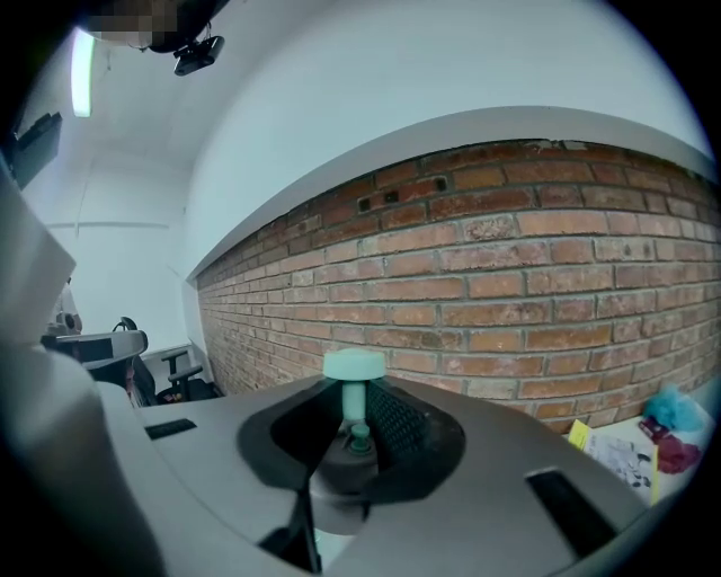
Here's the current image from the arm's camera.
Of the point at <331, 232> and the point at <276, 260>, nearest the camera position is the point at <331, 232>.
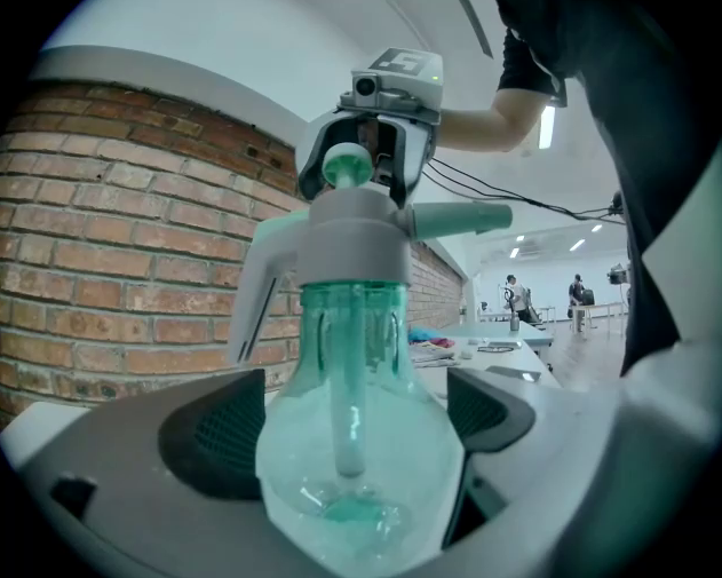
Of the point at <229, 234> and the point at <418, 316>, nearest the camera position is the point at <229, 234>.
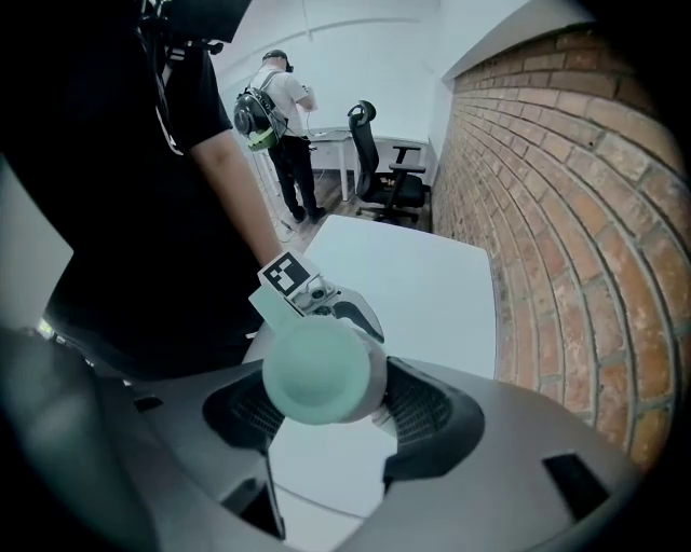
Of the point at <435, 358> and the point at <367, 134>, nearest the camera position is the point at <435, 358>.
